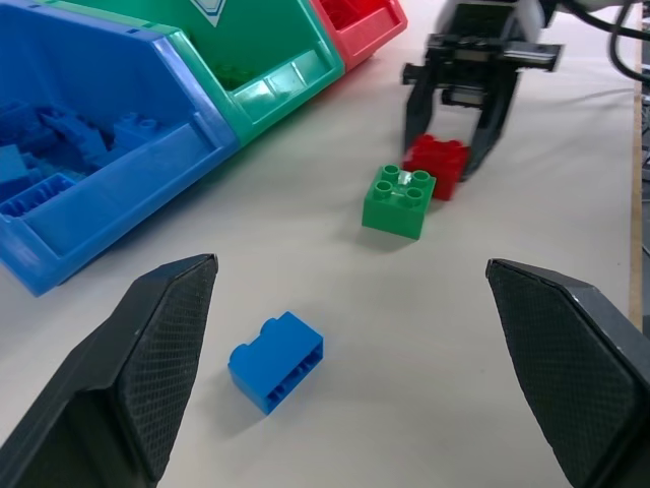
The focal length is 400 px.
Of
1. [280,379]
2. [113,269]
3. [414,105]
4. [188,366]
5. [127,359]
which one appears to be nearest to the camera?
[127,359]

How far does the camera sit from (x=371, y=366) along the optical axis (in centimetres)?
16.1

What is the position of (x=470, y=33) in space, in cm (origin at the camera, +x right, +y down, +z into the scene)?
(8.9, -12.9, 24.0)

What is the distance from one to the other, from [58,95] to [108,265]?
14.6cm

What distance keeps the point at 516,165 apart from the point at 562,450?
0.22 m

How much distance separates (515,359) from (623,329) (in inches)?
1.06

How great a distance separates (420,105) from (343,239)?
116mm

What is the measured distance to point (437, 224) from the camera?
0.727 ft

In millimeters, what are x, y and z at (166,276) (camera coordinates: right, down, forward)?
(-31, 6, 80)

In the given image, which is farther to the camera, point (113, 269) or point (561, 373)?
point (113, 269)

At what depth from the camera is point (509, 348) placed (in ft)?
0.30

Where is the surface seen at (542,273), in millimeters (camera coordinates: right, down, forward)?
(46, 6, 85)

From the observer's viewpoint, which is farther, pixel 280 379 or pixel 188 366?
pixel 280 379

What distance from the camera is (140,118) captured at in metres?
0.24

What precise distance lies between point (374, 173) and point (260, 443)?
0.17 m

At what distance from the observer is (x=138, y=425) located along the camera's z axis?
61 mm

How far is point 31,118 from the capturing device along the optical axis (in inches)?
10.20

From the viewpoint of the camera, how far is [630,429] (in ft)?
0.19

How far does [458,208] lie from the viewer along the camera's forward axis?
229 millimetres

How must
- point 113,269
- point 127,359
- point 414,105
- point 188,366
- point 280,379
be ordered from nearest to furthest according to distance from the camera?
point 127,359 < point 188,366 < point 280,379 < point 113,269 < point 414,105

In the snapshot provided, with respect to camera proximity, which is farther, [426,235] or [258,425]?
[426,235]

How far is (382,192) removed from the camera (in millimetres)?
208
